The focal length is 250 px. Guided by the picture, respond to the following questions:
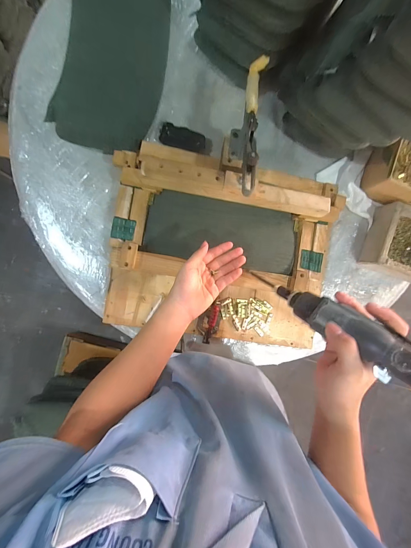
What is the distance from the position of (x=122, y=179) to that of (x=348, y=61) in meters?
0.469

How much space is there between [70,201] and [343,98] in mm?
631

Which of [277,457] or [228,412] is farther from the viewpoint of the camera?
[228,412]

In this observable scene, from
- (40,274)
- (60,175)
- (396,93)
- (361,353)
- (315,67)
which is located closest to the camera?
(361,353)

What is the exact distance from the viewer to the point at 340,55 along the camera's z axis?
450mm

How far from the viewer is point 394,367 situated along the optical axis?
27.5 centimetres

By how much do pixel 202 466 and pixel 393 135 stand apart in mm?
624

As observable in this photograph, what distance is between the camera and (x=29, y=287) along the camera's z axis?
1.369m

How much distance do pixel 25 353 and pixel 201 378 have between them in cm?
153.3

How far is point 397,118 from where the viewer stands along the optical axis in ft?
1.494

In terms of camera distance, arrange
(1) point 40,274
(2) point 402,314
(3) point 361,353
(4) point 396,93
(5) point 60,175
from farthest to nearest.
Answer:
(2) point 402,314 → (1) point 40,274 → (5) point 60,175 → (4) point 396,93 → (3) point 361,353

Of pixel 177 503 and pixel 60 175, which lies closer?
pixel 177 503

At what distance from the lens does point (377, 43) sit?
37.0cm

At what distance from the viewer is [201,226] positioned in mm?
576

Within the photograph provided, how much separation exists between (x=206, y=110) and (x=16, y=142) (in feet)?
1.536

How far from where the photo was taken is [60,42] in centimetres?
59.5

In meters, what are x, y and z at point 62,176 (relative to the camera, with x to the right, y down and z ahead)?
(-0.348, -0.238, 0.616)

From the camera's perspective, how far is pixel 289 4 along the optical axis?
17.12 inches

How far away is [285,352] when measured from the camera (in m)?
0.692

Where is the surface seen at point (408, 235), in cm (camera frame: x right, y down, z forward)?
(54.6, -10.3, 68.3)

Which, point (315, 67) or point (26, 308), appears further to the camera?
point (26, 308)

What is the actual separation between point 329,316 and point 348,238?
0.463m

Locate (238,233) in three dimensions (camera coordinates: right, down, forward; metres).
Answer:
(0.077, -0.095, 0.589)
